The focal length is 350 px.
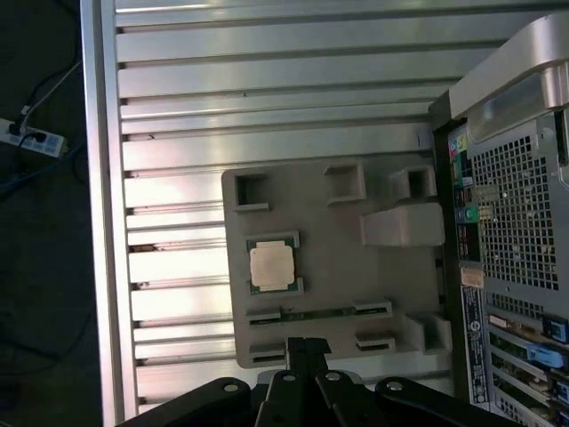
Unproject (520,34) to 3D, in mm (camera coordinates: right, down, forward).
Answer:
(159, -123, 233)

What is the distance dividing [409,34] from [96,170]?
0.37 meters

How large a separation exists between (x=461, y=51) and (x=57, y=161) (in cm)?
122.9

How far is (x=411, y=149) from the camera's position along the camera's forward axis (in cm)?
38.2

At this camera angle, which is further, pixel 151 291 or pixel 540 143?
pixel 151 291

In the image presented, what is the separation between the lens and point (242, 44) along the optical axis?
38.3cm

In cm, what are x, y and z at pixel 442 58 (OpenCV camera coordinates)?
(17.7, -17.8, 38.7)

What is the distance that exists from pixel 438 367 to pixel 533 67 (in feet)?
0.98

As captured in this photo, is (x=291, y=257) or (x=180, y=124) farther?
(x=180, y=124)

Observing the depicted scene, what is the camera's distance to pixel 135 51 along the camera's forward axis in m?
0.38

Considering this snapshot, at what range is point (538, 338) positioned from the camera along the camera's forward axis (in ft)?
0.89

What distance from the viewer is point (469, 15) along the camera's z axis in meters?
0.39

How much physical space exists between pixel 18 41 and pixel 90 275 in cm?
83.7

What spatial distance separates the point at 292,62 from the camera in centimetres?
38.4

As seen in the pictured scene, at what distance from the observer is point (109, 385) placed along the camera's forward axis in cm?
36.2

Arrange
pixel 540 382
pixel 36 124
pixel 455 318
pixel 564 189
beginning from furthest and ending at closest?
pixel 36 124
pixel 455 318
pixel 540 382
pixel 564 189

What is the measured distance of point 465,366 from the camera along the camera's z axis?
359 millimetres

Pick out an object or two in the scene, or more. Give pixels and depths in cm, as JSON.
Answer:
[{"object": "cpu", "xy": [271, 265], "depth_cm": 35.2}, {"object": "fixture", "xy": [347, 285], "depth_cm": 36.8}]
